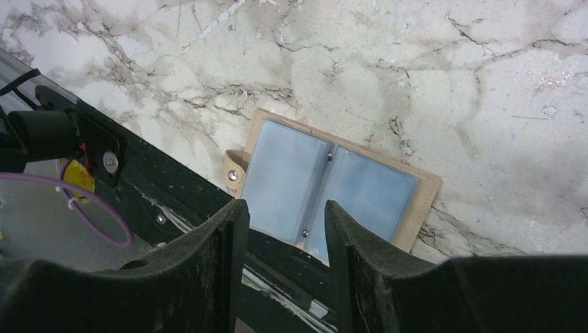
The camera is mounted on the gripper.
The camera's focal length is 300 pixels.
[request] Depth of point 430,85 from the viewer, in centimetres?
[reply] ~19.6 centimetres
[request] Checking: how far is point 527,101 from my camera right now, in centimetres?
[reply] ~17.4 centimetres
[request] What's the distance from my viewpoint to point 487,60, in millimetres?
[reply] ~180 millimetres
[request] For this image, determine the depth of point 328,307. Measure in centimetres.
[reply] ~27.0 centimetres
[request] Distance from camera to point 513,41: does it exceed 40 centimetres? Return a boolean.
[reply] false
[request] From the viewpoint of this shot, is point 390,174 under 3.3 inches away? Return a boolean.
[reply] false
